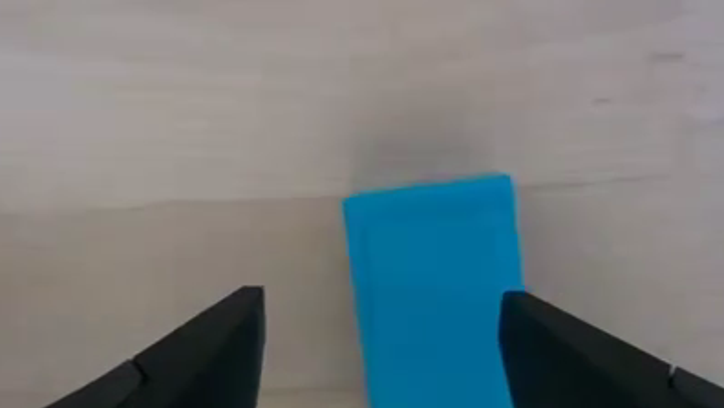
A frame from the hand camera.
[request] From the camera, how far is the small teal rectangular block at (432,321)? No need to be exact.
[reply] 5in from the camera.
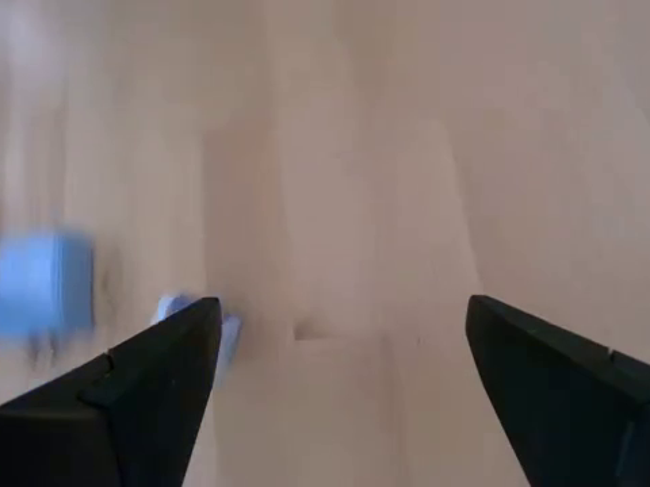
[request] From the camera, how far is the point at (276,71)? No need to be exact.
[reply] 10in from the camera.
